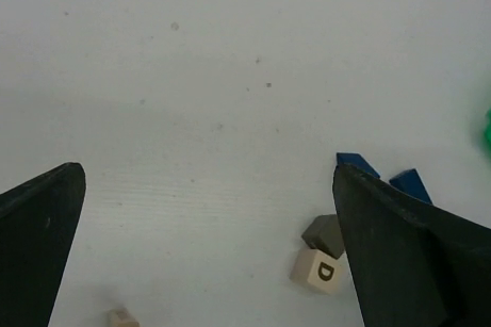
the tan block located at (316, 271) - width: 1.6 inches
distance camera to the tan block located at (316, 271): 14.1 inches
